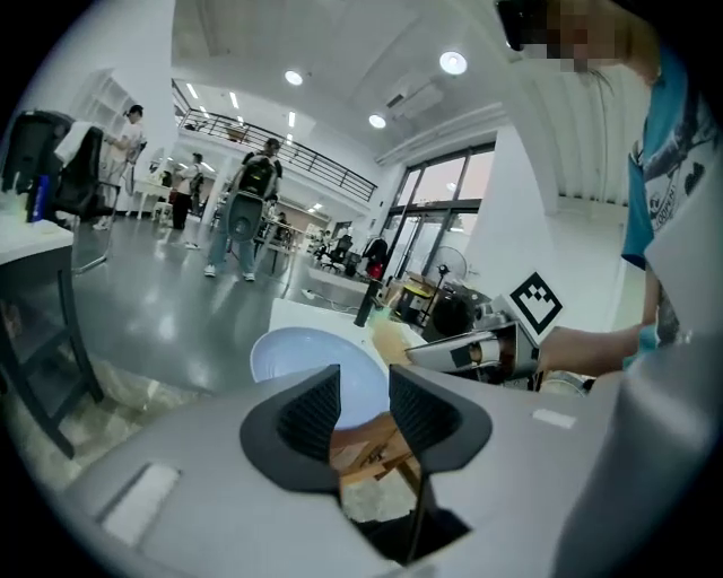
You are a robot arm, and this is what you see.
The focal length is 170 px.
From the camera's viewpoint, the farther of the plate at (x=299, y=355) and the point at (x=513, y=280) is the point at (x=513, y=280).
The vector from the plate at (x=299, y=355) to the point at (x=228, y=286) has a length of 1.6 meters.
In this image, the depth of the point at (x=363, y=172) is roughly 5.5 meters.
Along the camera's viewing axis, the point at (x=491, y=190) is 2.3 meters out.
Measured from the camera, the point at (x=401, y=242) is 4.6 meters away.
The depth of the point at (x=346, y=143) is 4.9 meters.
The point at (x=228, y=286) sits 1.4 meters from the camera.
From the viewpoint of this photo, the point at (x=243, y=181) is 1.3 meters away.
